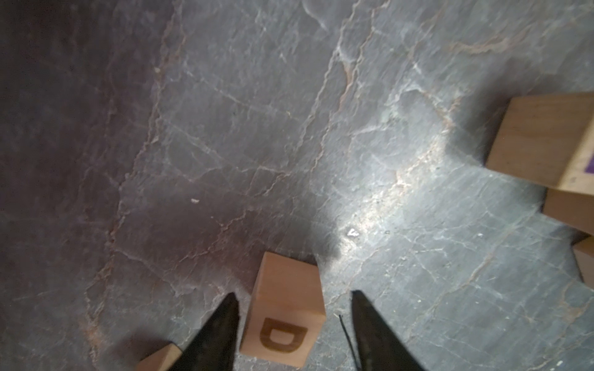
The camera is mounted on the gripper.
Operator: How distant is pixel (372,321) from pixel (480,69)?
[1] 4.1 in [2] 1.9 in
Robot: [1]
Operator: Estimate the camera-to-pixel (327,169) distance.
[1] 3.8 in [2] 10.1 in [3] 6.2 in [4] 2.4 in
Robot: [1]
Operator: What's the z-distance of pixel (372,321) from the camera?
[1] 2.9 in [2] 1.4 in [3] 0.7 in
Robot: [1]
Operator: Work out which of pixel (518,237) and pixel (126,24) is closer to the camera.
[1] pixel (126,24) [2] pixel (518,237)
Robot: [1]
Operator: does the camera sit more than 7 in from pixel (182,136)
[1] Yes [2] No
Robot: [2]
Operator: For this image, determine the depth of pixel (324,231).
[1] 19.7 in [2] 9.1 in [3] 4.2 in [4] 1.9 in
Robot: [3]
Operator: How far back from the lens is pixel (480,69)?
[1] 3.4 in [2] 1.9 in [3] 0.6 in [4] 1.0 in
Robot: [1]
